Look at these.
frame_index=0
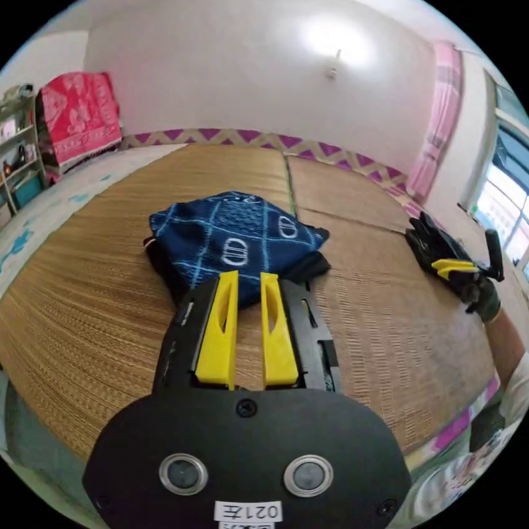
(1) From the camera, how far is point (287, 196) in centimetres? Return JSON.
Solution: {"answer_cm": 82.0}
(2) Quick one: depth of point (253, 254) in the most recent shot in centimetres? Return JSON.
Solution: {"answer_cm": 33.9}
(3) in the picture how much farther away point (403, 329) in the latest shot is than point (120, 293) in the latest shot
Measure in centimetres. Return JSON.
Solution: {"answer_cm": 7.1}
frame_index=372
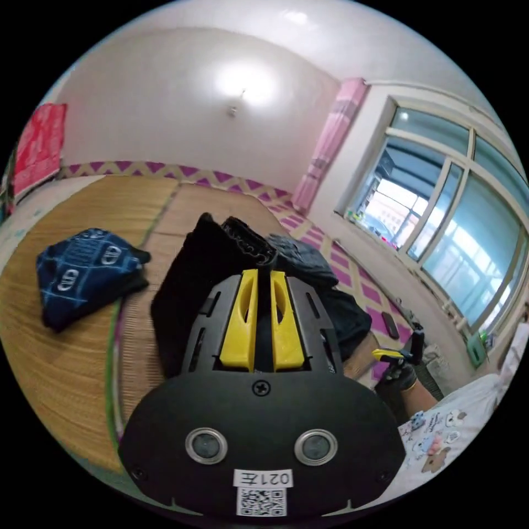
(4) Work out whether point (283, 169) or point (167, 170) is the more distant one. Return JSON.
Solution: {"answer": "point (283, 169)"}
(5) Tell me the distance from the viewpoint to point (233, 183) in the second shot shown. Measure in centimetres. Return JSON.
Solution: {"answer_cm": 180.4}
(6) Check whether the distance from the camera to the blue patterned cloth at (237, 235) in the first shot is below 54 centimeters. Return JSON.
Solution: {"answer": true}
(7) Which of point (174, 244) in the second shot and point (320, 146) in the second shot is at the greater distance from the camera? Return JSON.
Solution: {"answer": "point (320, 146) in the second shot"}
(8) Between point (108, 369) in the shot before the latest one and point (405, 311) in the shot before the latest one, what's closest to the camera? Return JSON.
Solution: {"answer": "point (108, 369) in the shot before the latest one"}
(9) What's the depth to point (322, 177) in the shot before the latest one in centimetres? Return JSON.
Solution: {"answer_cm": 117.2}
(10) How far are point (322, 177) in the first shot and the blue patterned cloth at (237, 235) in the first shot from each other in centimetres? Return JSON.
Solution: {"answer_cm": 109.1}
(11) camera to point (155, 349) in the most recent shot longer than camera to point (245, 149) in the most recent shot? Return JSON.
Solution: {"answer": false}
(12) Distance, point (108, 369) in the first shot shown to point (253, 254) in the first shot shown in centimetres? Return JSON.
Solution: {"answer_cm": 35.2}
